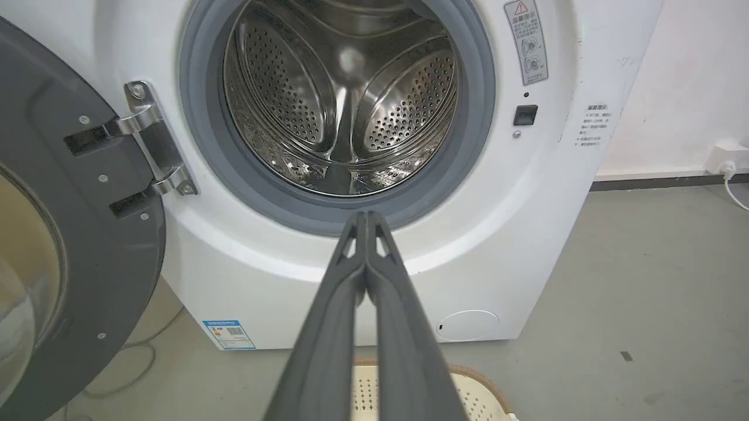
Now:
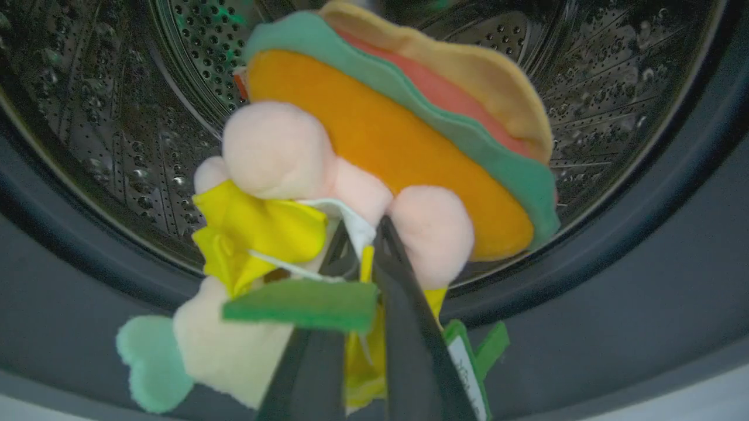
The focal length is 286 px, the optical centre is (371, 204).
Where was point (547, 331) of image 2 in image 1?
[421, 184]
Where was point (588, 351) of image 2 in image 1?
[430, 183]
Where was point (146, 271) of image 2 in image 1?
[271, 181]
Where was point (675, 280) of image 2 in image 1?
[447, 152]
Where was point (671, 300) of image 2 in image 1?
[446, 158]
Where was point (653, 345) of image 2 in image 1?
[442, 172]
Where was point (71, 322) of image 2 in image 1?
[258, 187]
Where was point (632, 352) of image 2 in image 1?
[438, 177]
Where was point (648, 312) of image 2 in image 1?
[442, 164]
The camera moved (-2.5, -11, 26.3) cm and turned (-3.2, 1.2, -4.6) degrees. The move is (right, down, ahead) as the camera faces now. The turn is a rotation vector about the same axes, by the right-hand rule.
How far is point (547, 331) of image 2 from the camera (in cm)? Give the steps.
Match in image 1: (421, 184)
Lens distortion: small
Corrected for the turn = (421, 184) rotated by (3.2, -1.2, 4.6) degrees = (417, 172)
Shift in y = 172 − 331 = -159 px
Pixels from centre = 172 − 204 = -32 px
Depth = (focal length × move down − pixels from centre × move ahead) / shift = (286 × (-11) − (-32) × 26.3) / (-159) = (-3146 − (-841.6)) / (-159) = -2304.4 / (-159) = 14.5 cm
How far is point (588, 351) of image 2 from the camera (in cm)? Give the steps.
Match in image 1: (430, 183)
Lens distortion: too large to triangulate
Depth by eye ≈ 12.6 cm
